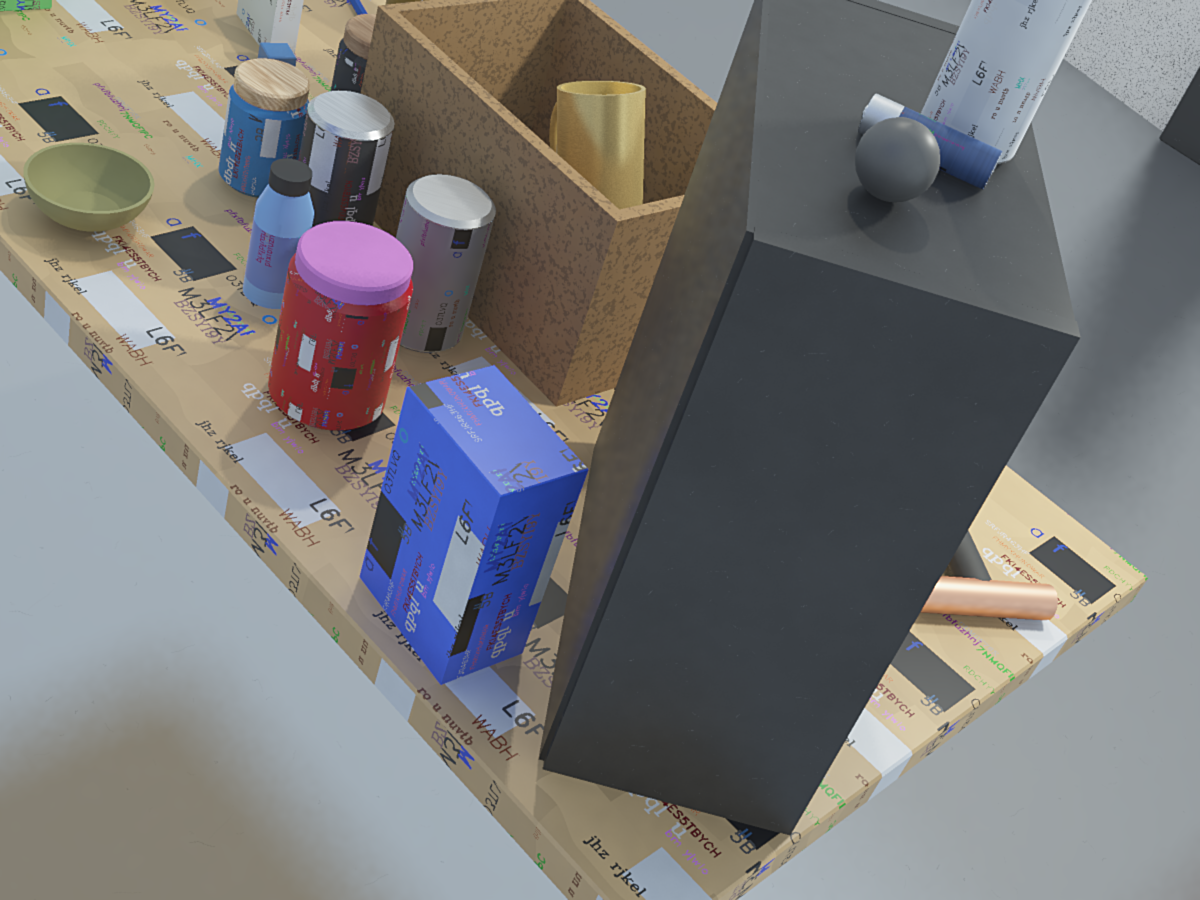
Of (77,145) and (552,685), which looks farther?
(77,145)

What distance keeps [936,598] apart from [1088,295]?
6.395ft

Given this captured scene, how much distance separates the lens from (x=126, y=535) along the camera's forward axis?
1859 millimetres

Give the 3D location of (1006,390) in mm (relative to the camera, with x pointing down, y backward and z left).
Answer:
(-28, -742, -189)

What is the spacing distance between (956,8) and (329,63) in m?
2.65

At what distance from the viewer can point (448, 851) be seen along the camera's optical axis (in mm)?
1655

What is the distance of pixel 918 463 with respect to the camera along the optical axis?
77.4 cm

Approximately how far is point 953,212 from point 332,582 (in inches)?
18.09

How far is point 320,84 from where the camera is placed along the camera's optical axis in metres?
1.47

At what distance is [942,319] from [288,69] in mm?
730

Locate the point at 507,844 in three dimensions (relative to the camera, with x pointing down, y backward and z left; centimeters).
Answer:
(41.5, -168.1, 9.7)

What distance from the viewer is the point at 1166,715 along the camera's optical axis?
83.32 inches

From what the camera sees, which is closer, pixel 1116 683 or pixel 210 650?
pixel 210 650

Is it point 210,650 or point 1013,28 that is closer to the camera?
point 1013,28

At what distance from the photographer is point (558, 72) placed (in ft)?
4.57

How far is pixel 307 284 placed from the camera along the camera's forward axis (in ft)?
3.45

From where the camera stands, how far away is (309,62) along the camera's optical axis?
1493 millimetres
